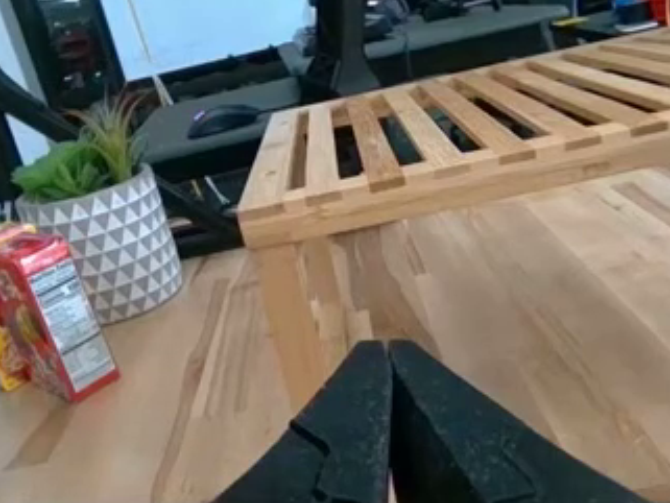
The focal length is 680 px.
By what amount is point (243, 366) deeper than point (439, 140)? In meters, please. Tell me briefly. Approximately 0.186 m.
What is the depth value of point (597, 232)? In meters, please. Tell me briefly. 0.604 m or so.
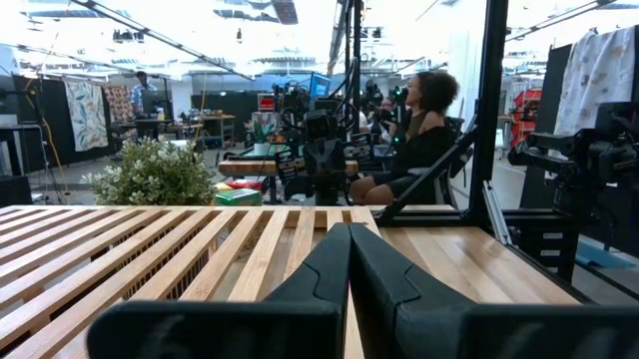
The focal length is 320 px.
By what amount is point (558, 112) deeper than point (459, 210)? In meters, please. Tell me briefly. Approximately 2.282 m.
What is the depth value of point (20, 186)? In meters, please. Tell me briefly. 2.857 m or so.
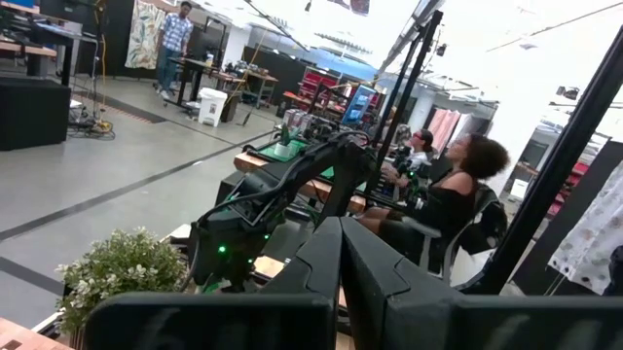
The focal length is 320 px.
By what amount is point (457, 94) deeper than point (268, 234)? In meters, please. Tell me briefly. Approximately 4.546 m.
What is the depth value of point (544, 34)? In meters, please. Tell me briefly. 4.303 m or so.
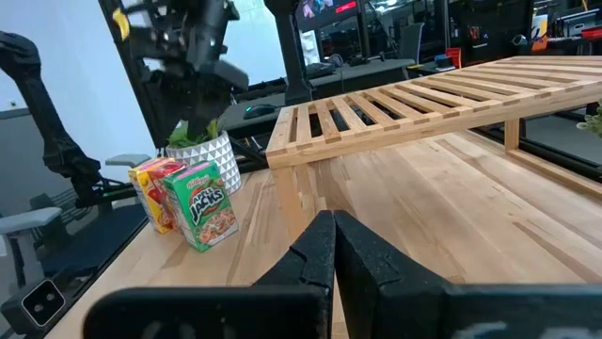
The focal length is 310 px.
By what amount is point (124, 204) deeper than point (203, 201)? In meters, please. Tell me briefly. Approximately 0.343 m.
What is the depth value of point (82, 190)? In meters, please. Tell me briefly. 0.794 m or so.
